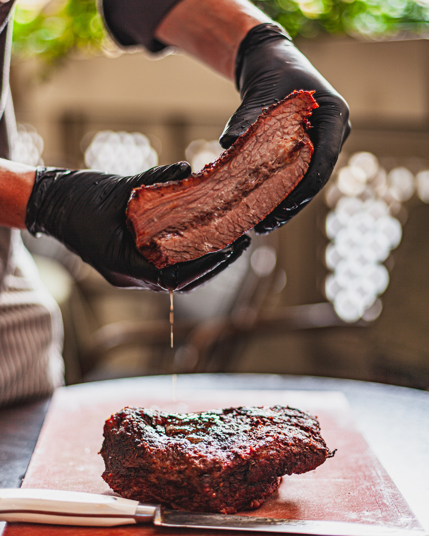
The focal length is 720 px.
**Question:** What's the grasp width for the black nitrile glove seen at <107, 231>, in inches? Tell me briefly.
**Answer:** Approximately 4.2 in.

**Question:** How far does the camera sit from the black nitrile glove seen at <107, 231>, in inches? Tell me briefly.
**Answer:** It's about 26.1 in away.

